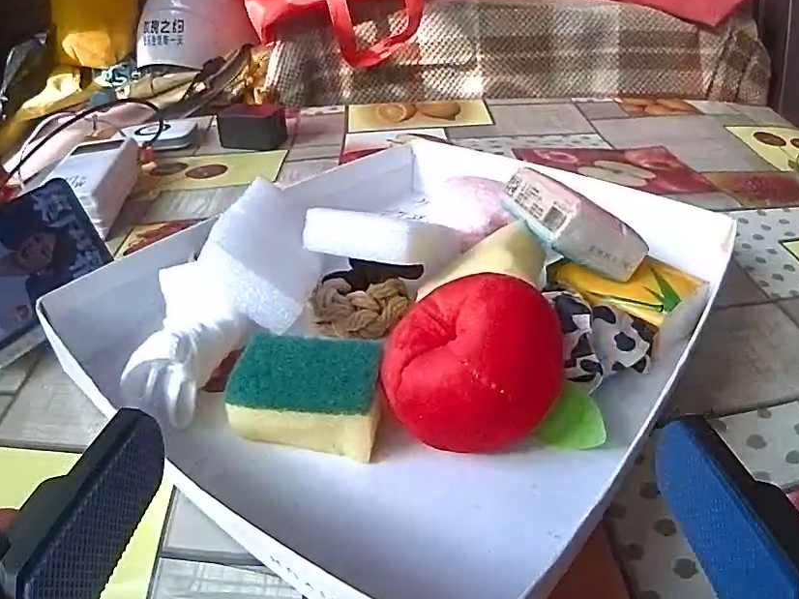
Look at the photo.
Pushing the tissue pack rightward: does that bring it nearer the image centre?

no

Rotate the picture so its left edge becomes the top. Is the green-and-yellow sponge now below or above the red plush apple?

above

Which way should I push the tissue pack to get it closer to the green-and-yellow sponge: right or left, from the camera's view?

left

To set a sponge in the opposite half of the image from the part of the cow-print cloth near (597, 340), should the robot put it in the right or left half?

left

